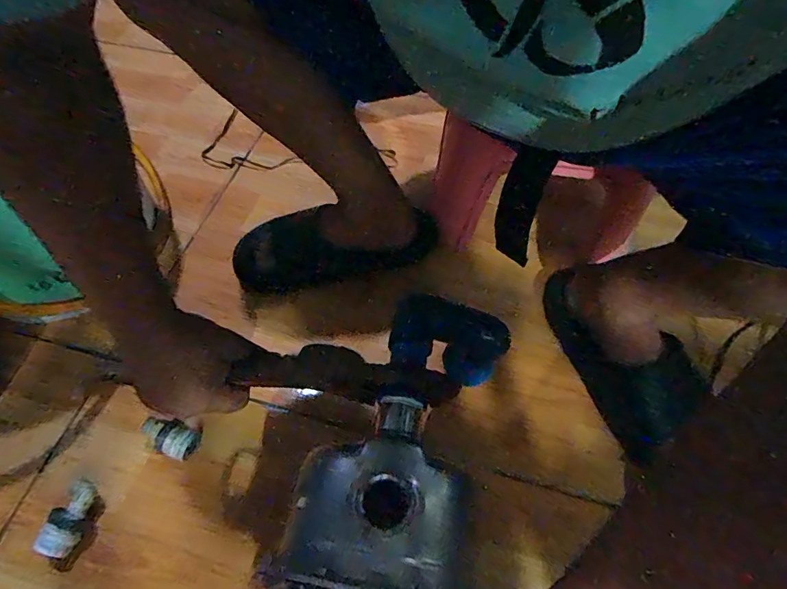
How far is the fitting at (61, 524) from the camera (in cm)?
46.2
